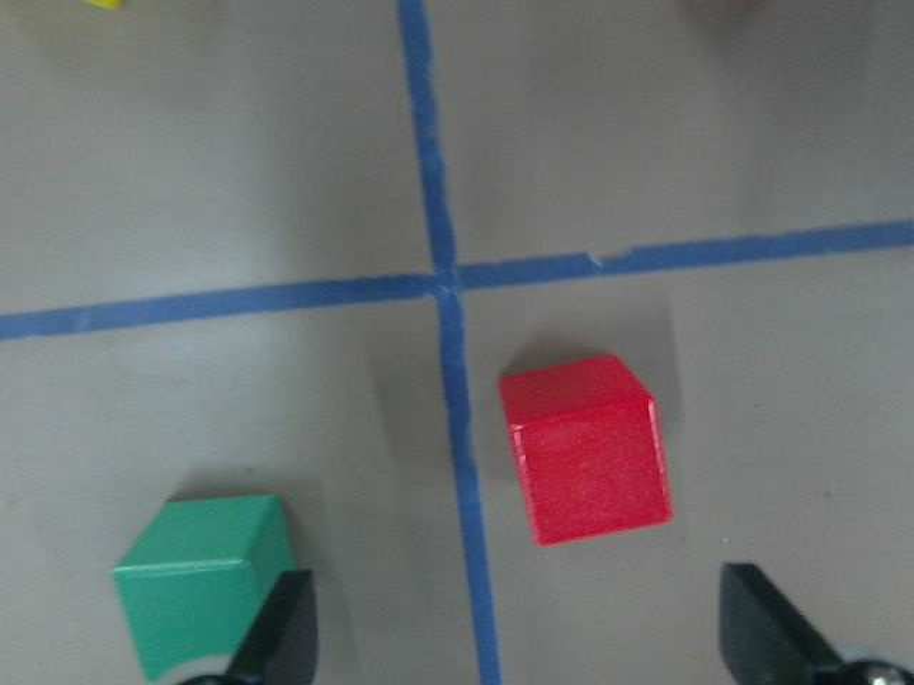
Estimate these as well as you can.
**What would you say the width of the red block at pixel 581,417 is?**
Just about 4.9 centimeters.

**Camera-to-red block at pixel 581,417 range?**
About 21.9 centimeters.

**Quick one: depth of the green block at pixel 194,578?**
It's roughly 23.1 centimeters from the lens.

